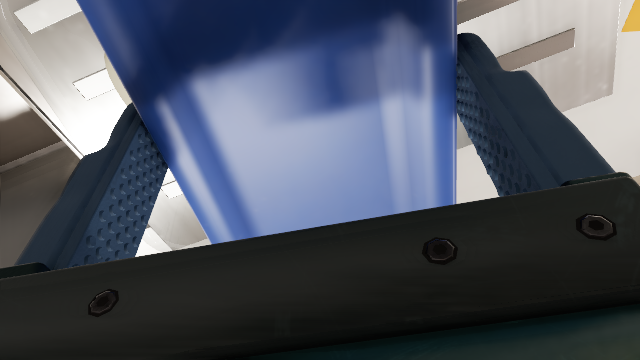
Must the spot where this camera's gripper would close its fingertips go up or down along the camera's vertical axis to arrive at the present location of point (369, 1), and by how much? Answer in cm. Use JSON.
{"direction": "up", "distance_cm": 1.8}

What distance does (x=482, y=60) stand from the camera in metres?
0.121

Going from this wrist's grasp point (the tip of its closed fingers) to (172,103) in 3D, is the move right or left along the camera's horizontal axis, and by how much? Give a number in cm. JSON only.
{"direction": "left", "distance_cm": 3.8}

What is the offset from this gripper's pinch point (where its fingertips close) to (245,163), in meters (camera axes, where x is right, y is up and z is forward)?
(-0.019, -0.024, 0.001)

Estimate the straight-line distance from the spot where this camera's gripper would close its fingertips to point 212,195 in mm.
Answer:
48

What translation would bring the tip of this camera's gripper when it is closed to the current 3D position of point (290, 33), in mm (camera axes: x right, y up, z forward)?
(-2, 11, -28)

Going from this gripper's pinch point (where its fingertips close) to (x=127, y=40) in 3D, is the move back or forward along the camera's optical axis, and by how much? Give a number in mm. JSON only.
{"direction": "back", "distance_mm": 32}

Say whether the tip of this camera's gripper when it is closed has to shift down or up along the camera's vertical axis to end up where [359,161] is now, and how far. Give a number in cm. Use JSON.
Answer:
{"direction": "down", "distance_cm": 2.3}

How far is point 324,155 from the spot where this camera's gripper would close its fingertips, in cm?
2.3

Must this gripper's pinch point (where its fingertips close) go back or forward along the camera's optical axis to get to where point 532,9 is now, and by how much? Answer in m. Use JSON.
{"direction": "forward", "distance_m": 0.084}

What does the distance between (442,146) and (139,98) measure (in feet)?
0.316

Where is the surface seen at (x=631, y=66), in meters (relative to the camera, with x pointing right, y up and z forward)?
(0.190, 0.069, 0.265)

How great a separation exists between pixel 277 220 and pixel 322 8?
0.083m

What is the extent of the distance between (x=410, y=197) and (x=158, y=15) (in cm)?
10.4

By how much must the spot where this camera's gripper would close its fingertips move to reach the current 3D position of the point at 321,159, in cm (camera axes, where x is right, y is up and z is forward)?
(0.7, -2.3, 0.1)

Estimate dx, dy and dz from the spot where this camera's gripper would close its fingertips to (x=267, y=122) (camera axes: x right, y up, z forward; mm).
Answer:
(-10, -11, -9)

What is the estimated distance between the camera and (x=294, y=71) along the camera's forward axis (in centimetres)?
12.9

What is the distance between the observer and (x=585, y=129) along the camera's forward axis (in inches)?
11.48

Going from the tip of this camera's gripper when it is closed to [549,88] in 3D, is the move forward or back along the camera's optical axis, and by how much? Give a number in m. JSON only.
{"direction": "forward", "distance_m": 0.117}

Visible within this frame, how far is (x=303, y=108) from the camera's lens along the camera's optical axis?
13.7 centimetres
